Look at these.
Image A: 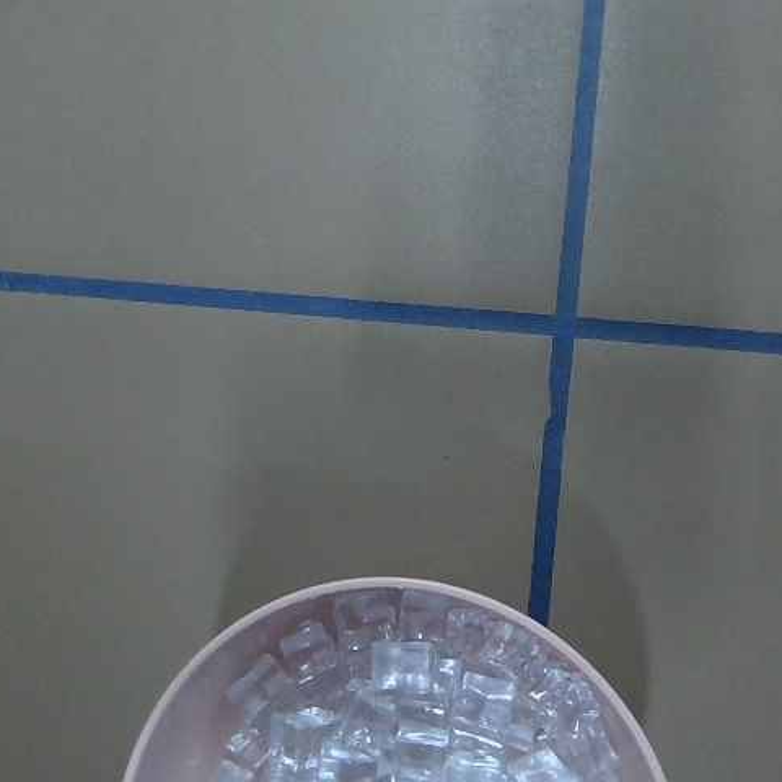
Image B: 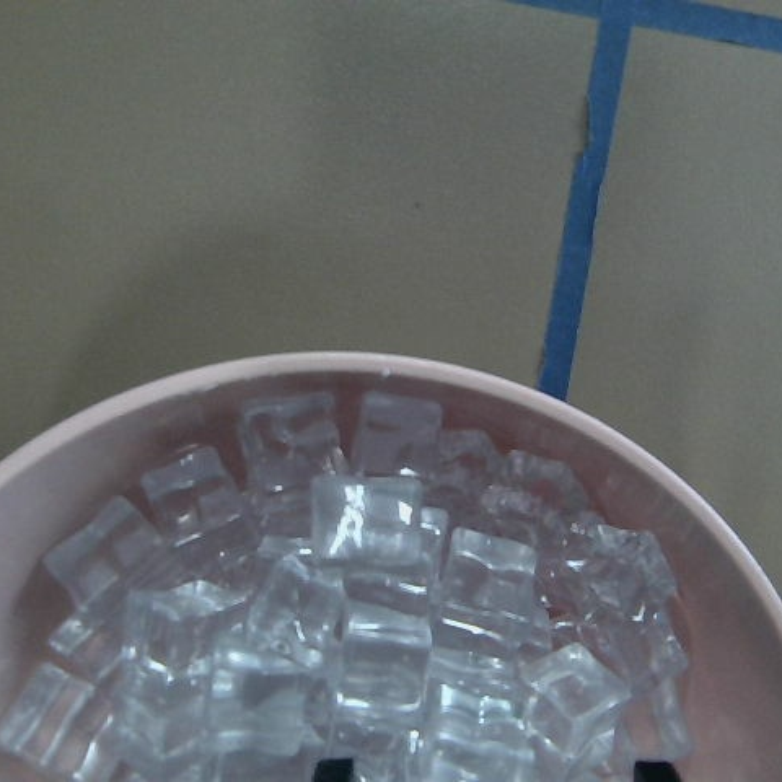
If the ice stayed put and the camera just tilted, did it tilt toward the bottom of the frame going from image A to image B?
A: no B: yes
B: yes
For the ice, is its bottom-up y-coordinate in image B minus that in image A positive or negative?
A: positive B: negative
A: positive
